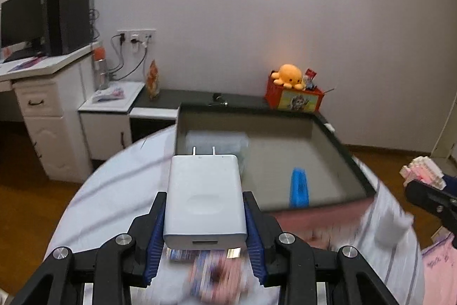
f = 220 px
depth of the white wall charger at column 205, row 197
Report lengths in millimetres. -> Its depth is about 104 millimetres.
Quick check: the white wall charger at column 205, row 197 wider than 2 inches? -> no
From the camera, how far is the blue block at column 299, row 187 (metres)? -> Approximately 0.286 metres.
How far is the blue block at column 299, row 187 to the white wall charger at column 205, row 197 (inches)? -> About 9.1 inches.
